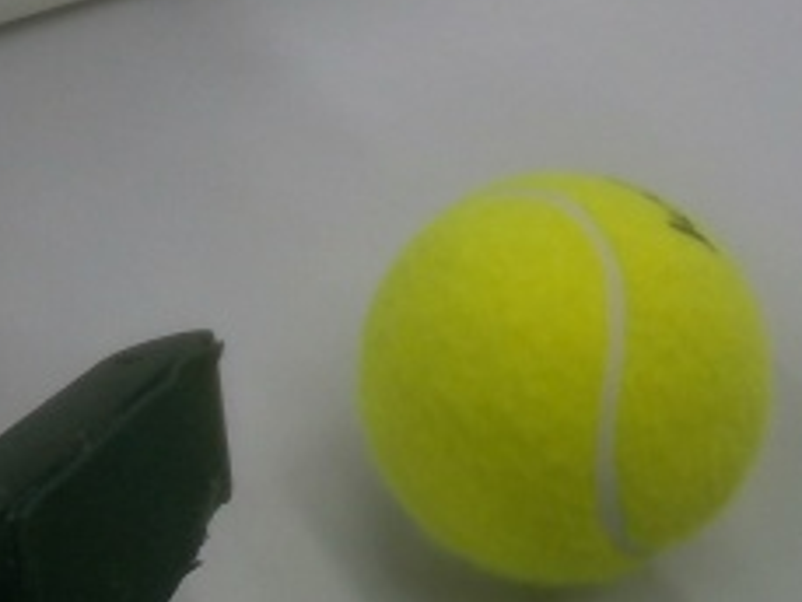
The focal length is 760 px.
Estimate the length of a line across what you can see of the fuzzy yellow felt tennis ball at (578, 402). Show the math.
Actual size ≈ 6.1 cm
Opposite edges: (461, 199), (665, 551)
Apparent size = √((665 - 461)² + (551 - 199)²) = 407 px
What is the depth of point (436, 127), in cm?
21.7
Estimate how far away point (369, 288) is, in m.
0.18
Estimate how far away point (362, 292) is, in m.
0.18
